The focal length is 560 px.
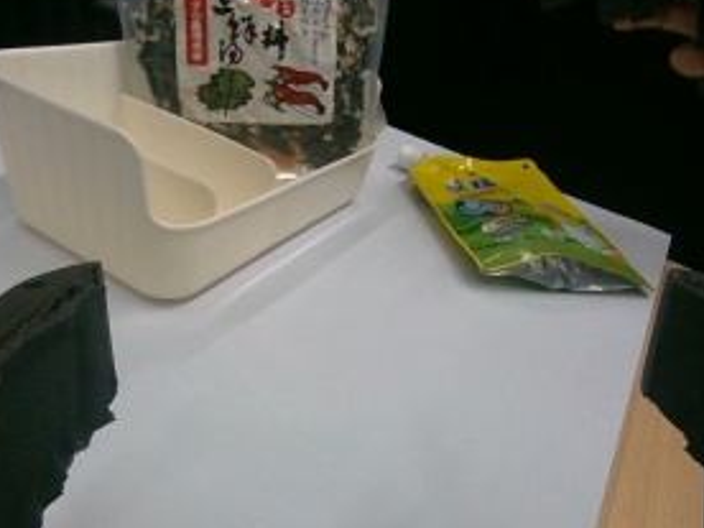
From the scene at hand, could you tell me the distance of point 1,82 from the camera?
0.824 feet

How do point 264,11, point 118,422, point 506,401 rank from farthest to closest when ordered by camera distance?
point 264,11, point 506,401, point 118,422

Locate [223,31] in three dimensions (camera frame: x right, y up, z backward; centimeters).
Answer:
(-7.8, 14.1, -33.2)

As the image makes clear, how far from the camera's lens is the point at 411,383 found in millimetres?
273

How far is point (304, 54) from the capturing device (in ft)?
1.144

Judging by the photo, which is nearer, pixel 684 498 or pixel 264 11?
pixel 684 498

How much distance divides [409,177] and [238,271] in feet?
0.763

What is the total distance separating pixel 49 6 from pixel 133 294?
6.112ft

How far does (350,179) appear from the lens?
0.397m

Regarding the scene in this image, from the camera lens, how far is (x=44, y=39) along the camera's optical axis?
5.777 feet

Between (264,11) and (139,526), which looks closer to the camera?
(139,526)

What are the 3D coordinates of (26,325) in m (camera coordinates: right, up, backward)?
(-0.040, -0.007, -0.065)

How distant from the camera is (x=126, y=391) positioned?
229 millimetres

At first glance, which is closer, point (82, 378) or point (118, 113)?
point (82, 378)

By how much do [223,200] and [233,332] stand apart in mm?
93

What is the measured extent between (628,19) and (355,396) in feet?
0.886

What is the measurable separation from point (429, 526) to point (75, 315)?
17.7 centimetres

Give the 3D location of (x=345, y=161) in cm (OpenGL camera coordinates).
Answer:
(-0.5, 6.8, -36.9)

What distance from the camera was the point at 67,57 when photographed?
1.009ft

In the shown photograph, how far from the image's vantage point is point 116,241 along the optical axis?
0.870 ft

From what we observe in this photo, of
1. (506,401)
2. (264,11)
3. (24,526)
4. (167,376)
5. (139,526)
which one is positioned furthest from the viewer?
(264,11)

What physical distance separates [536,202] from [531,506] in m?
0.310

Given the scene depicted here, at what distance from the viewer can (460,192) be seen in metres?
0.449
